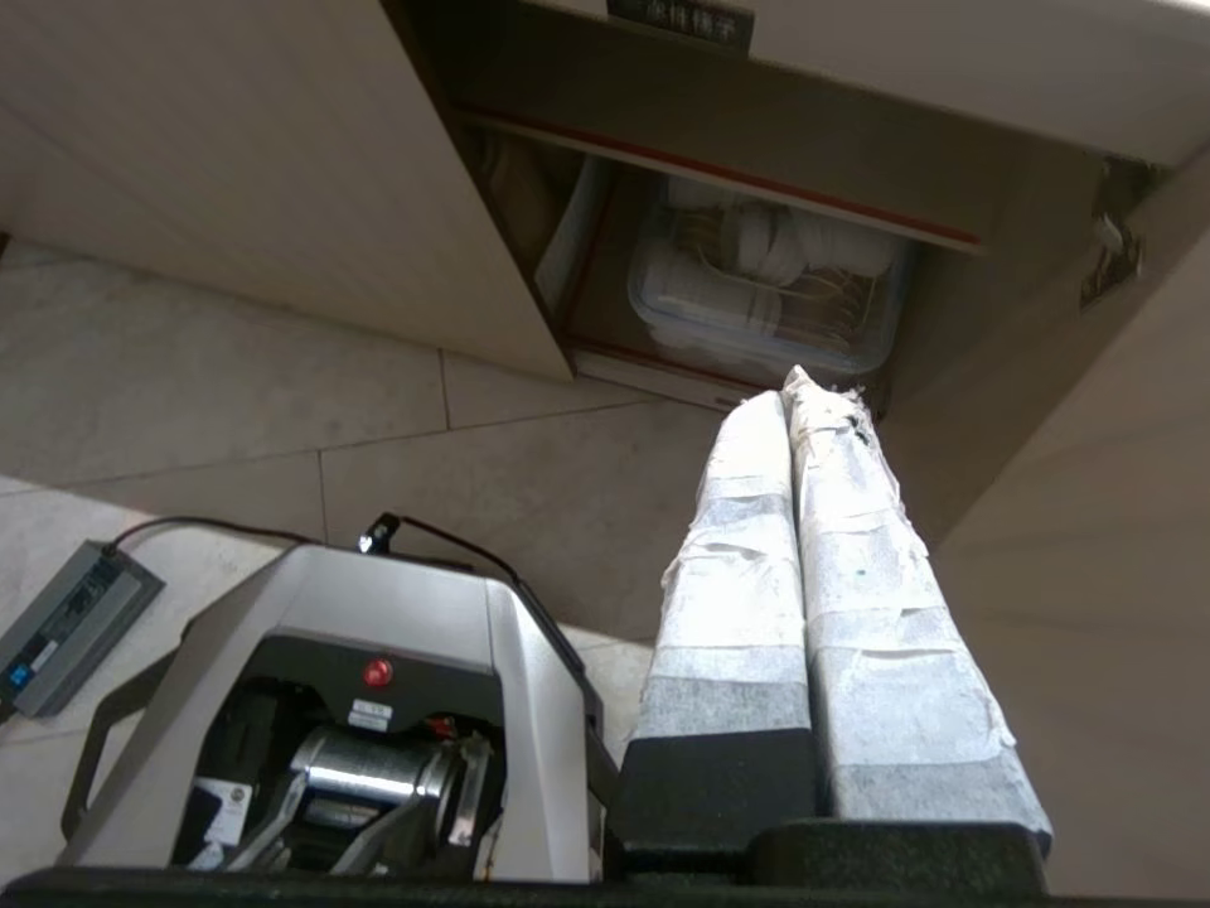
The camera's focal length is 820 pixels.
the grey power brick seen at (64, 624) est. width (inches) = 4.5
